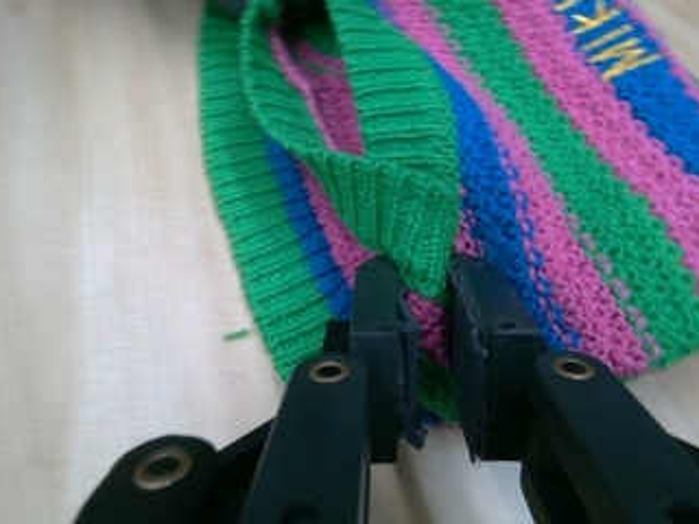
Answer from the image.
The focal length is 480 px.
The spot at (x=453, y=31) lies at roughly 14 cm from the camera.
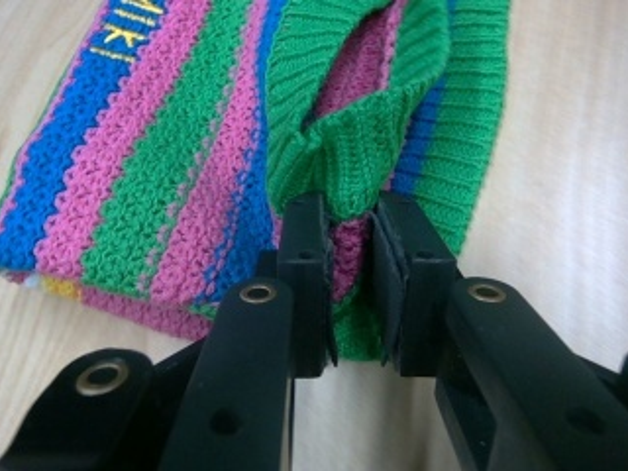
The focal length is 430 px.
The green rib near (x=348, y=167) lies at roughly 10 cm from the camera.
